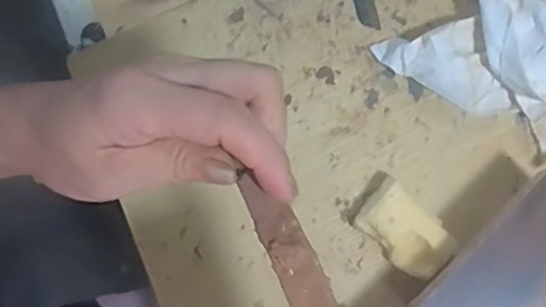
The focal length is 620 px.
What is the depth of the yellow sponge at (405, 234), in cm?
46.8
